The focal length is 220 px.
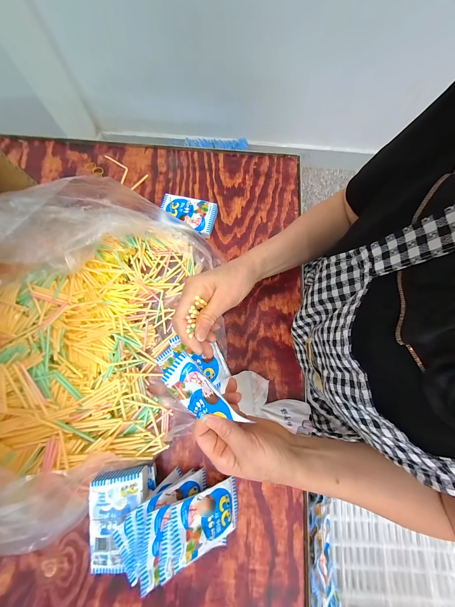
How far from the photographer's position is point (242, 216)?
0.456 meters

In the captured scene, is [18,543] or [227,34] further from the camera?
[227,34]

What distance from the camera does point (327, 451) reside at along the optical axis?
0.266 m

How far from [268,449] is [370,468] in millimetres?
141

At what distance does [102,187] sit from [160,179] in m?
0.204

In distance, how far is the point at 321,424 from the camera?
35.3 centimetres

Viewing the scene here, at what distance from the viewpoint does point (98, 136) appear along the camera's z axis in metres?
1.065

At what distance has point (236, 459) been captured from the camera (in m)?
0.231

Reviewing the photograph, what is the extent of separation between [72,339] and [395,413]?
419 millimetres

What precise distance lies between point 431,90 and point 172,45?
3.346ft

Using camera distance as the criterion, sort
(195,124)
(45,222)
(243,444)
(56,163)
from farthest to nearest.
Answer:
1. (195,124)
2. (56,163)
3. (45,222)
4. (243,444)

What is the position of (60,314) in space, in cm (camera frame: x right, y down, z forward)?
(-25.3, 1.7, 33.2)

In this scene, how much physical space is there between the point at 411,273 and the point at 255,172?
416 millimetres

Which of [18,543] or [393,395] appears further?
[18,543]

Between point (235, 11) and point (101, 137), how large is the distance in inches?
32.25

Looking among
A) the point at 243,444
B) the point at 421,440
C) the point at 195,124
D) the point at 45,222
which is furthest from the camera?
the point at 195,124

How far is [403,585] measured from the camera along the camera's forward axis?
0.479 meters

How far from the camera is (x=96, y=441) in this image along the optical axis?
31.8 centimetres

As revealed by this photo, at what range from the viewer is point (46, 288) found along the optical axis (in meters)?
0.333

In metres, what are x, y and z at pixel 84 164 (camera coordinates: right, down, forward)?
(-0.309, -0.300, 0.472)

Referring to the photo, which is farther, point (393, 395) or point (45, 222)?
point (45, 222)

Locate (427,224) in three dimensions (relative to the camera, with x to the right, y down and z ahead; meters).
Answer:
(0.148, -0.059, 0.162)

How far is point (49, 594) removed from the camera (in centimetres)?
30.4
